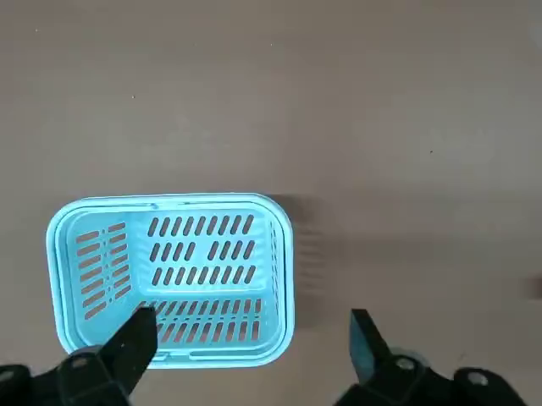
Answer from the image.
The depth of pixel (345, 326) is sixty-two centimetres.
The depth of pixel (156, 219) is sixty centimetres.
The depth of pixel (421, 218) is fifty-nine centimetres.
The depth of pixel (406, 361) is ten centimetres.
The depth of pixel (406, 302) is sixty-one centimetres.
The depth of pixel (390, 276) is sixty-one centimetres.
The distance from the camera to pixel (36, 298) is sixty-three centimetres.
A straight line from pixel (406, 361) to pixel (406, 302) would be fifty-seven centimetres long.
